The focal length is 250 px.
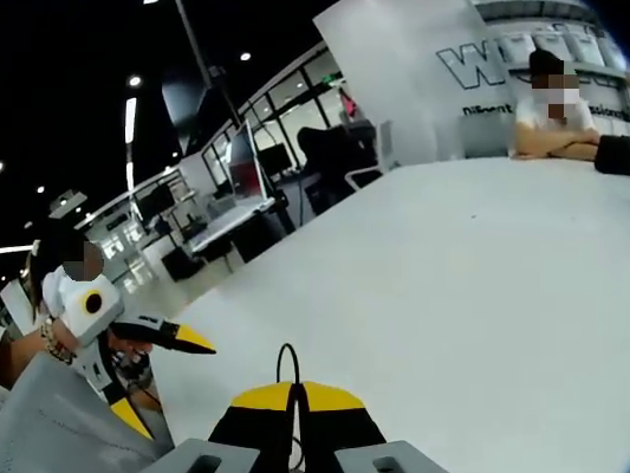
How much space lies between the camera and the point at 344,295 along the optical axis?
356 millimetres

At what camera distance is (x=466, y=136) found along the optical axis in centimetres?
190.3

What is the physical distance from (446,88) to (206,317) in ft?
8.283

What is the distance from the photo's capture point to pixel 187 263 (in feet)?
10.869

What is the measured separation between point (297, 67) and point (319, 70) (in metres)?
0.387

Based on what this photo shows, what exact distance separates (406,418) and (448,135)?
97.58 inches

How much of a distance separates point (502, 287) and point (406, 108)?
7.838ft

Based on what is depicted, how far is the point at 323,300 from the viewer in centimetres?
36.1

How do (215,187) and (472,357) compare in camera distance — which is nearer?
(472,357)

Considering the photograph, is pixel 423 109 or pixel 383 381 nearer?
pixel 383 381

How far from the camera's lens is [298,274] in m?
0.470

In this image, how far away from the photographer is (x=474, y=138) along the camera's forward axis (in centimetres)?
186.0

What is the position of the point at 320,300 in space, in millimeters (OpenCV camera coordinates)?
(9, 95, 363)

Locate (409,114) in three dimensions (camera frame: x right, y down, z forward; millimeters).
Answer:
(935, -1210, 2127)

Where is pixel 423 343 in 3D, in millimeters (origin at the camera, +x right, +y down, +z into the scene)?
(114, 107, 223)

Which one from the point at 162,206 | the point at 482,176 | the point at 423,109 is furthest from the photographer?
the point at 162,206

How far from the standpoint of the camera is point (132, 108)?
226.5cm

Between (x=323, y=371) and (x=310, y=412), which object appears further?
(x=323, y=371)

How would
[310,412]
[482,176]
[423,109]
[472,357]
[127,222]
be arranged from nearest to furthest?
[310,412] → [472,357] → [482,176] → [423,109] → [127,222]

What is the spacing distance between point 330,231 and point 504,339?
487 mm

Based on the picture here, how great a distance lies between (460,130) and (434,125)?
0.857 feet

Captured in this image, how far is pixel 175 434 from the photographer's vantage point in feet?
0.614

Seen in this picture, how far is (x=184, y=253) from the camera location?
3.313m
